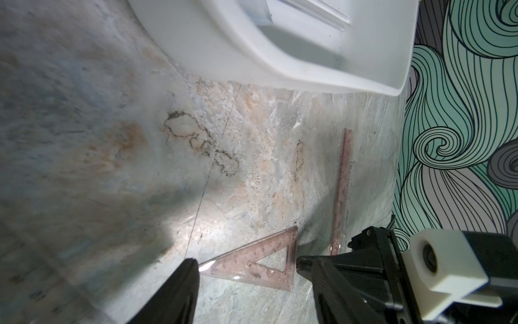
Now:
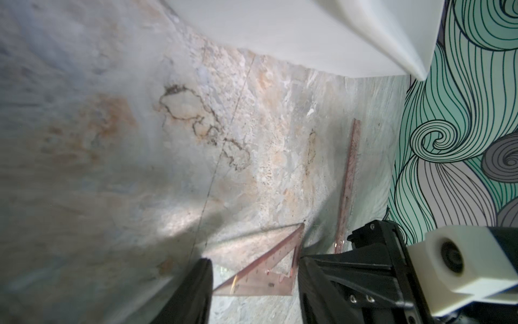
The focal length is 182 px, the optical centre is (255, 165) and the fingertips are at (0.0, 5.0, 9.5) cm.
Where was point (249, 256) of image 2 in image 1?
[240, 250]
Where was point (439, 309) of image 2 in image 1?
[428, 312]
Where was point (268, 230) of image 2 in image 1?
[258, 229]
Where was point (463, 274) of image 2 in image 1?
[437, 272]
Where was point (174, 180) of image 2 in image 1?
[174, 183]
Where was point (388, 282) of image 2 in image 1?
[379, 284]
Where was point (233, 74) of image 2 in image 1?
[222, 99]
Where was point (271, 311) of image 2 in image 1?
[264, 305]
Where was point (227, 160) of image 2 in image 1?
[219, 168]
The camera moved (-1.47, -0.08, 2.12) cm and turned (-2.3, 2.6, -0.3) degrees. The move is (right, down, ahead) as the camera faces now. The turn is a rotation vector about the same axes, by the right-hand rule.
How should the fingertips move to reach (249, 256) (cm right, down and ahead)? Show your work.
Same point in image 1: (240, 250)
Lens distortion: small
Without the rotation = (240, 250) rotated by (2.3, -2.6, 0.3) degrees = (232, 242)
Disparity in x = 232 − 249 = -17 px
Pixels from centre = 232 − 255 = -23 px
Depth = (focal length × move right − pixels from centre × move ahead) / disparity = (182 × (-1.47) − (-23) × 2.12) / (-17) = (-267.54 − (-48.76)) / (-17) = -218.78 / (-17) = 12.9 cm
Right of the camera ≈ -0.4 cm
Down from the camera ≈ 6.1 cm
Offset = (right, down, depth) − fingertips = (-0.4, 6.1, 12.9) − (0.0, 5.0, 9.5) = (-0.4, 1.1, 3.4) cm
Between the fingers? no
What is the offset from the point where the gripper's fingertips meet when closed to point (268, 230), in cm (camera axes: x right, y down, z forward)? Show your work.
Same point in image 1: (258, 229)
Lens distortion: small
Without the rotation = (258, 229) rotated by (2.3, -2.6, 0.3) degrees = (249, 221)
Disparity in x = 249 − 268 = -19 px
Pixels from centre = 249 − 255 = -6 px
Depth = (focal length × move right − pixels from centre × move ahead) / disparity = (182 × (-1.47) − (-6) × 2.12) / (-19) = (-267.54 − (-12.72)) / (-19) = -254.82 / (-19) = 13.4 cm
Right of the camera ≈ 0.9 cm
Down from the camera ≈ 4.5 cm
Offset = (right, down, depth) − fingertips = (0.9, 4.5, 13.4) − (0.0, 5.0, 9.5) = (0.9, -0.5, 3.9) cm
Between the fingers? no
